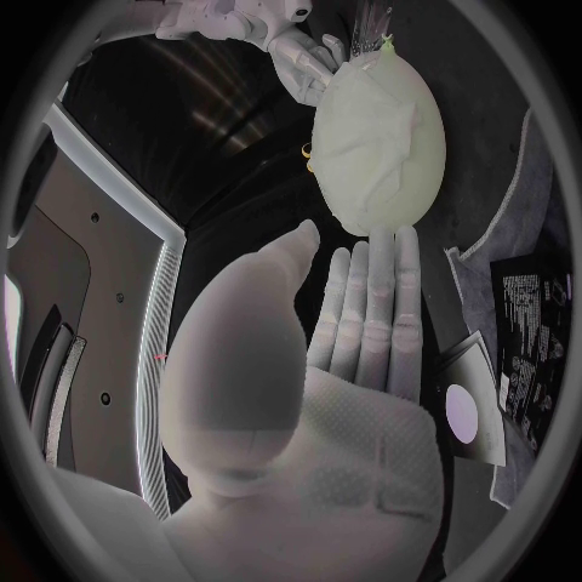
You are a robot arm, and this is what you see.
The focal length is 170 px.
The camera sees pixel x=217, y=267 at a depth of 115 centimetres.
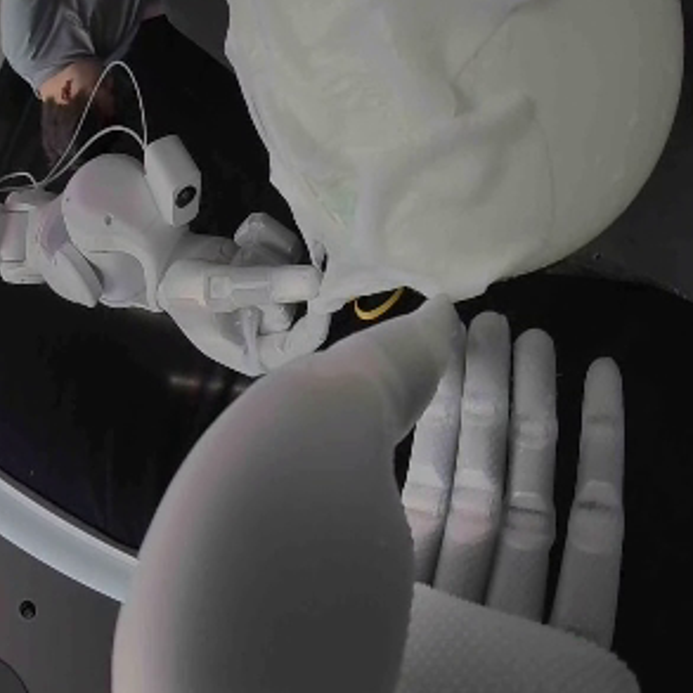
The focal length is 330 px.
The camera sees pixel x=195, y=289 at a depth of 22 centimetres.
